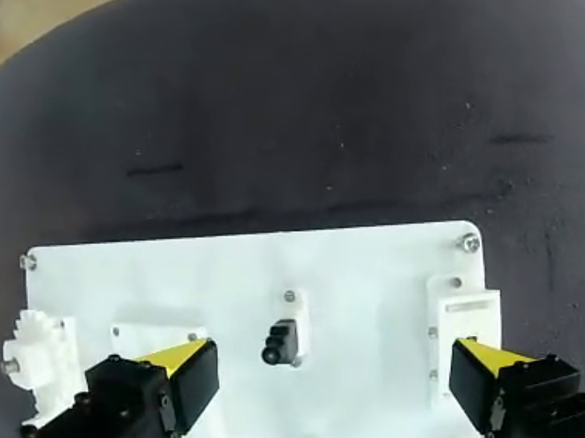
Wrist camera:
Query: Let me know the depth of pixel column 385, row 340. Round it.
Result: Approximately 14 cm
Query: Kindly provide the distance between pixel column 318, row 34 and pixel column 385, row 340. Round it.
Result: Approximately 18 cm
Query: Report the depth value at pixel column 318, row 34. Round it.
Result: Approximately 18 cm
